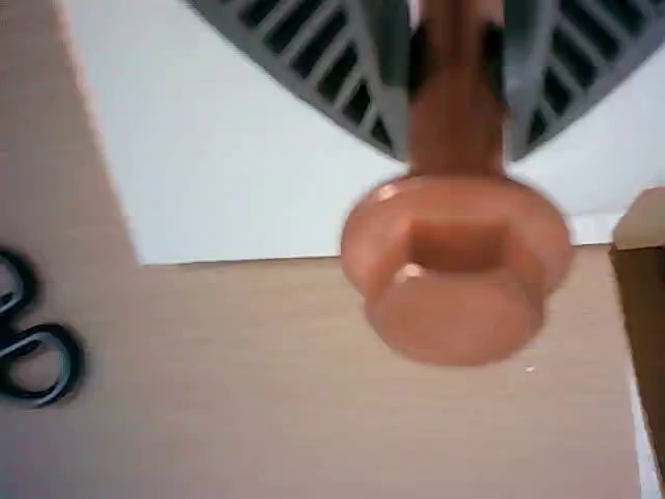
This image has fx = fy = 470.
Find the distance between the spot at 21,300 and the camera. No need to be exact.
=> Around 25 cm.
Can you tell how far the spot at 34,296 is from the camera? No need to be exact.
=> Around 25 cm.
